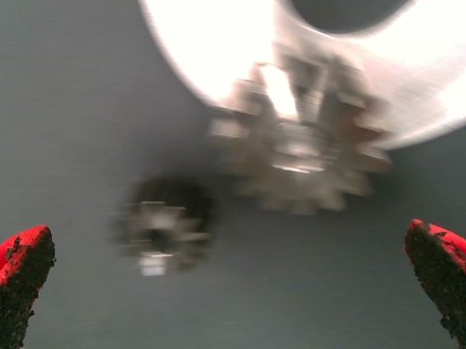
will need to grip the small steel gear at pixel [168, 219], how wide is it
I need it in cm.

About 4.1 cm, judging by the image.

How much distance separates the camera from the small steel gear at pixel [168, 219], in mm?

About 163 mm.

